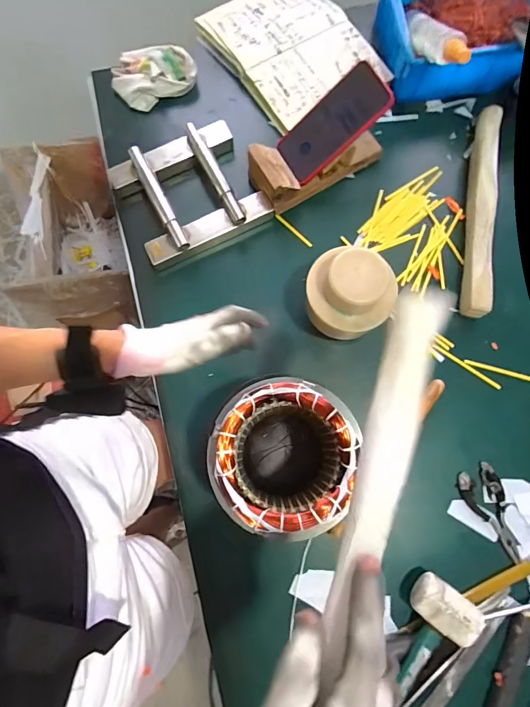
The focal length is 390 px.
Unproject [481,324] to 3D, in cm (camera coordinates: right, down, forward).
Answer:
(31.5, -4.3, 56.2)

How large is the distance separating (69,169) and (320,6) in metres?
0.718

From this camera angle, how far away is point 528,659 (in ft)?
1.507

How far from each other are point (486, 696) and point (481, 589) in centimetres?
11.4

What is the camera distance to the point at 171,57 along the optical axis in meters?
0.609

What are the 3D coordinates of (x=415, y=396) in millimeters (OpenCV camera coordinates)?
(99, 28, 254)

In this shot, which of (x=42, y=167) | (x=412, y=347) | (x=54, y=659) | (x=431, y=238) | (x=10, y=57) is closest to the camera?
(x=412, y=347)

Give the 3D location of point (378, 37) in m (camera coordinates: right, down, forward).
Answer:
(0.190, -0.529, 0.646)

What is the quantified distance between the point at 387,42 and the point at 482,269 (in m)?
0.414

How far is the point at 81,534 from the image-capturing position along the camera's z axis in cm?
36.6

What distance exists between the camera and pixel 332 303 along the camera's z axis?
0.478 metres

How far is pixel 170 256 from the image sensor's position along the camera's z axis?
0.552 m

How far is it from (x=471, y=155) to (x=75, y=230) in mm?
1073

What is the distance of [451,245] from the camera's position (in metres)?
0.583

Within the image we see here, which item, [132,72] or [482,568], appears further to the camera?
[132,72]

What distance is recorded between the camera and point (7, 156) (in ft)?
3.089

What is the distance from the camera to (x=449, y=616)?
1.427 ft

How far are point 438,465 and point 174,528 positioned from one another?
0.809m

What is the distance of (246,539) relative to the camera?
0.532m

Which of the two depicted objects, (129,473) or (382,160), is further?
(382,160)

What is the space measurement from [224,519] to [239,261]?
0.376 metres

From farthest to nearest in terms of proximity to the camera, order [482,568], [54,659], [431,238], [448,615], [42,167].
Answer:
[42,167] > [431,238] > [482,568] > [448,615] > [54,659]

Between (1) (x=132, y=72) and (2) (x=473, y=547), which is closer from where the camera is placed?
(2) (x=473, y=547)
